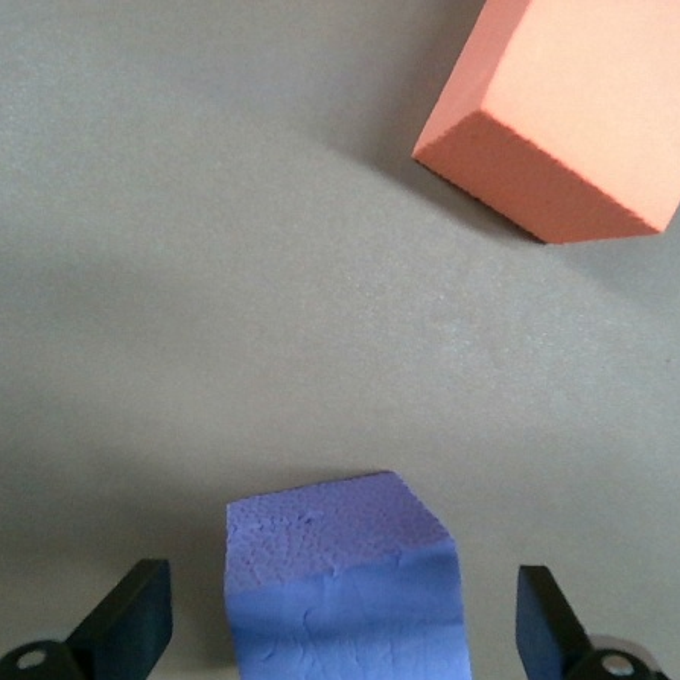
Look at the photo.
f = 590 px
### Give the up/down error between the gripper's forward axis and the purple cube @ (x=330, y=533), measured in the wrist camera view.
0.8 inches up

